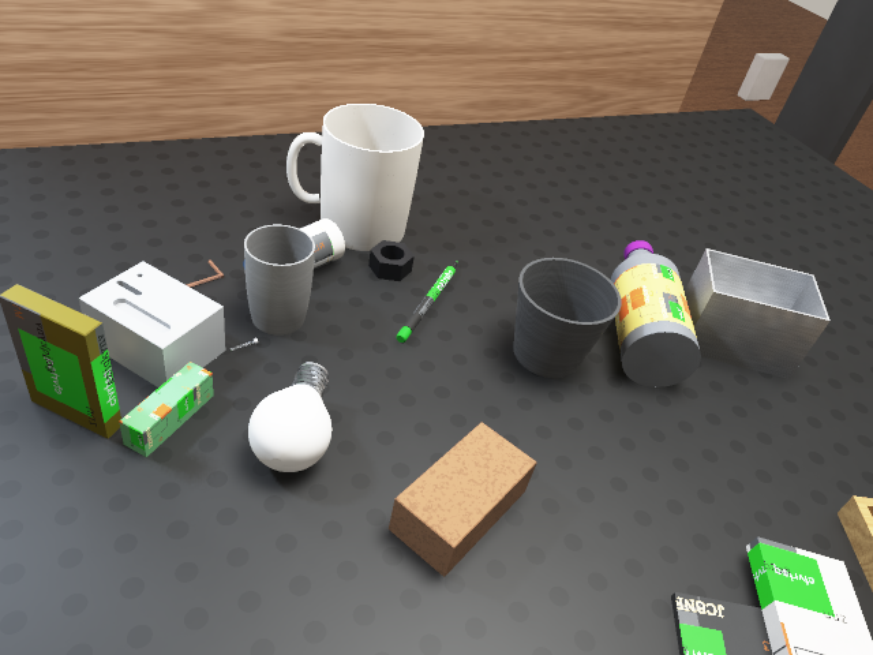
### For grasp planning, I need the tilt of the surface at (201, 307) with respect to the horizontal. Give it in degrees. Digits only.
0

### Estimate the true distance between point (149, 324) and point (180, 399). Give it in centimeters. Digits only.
7.1

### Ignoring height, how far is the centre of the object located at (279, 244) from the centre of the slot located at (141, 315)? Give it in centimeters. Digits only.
11.8

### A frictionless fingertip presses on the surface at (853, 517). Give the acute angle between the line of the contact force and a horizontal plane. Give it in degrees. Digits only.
0

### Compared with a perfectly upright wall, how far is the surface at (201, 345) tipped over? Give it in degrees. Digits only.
0

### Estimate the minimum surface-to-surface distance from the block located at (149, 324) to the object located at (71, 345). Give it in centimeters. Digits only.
4.3

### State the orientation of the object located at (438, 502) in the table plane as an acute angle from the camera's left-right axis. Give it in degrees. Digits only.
50

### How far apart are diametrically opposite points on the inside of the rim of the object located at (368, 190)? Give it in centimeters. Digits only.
9.6

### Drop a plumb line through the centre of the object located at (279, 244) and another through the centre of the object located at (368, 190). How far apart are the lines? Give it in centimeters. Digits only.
17.6

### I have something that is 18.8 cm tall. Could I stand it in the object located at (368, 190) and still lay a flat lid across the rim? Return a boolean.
False

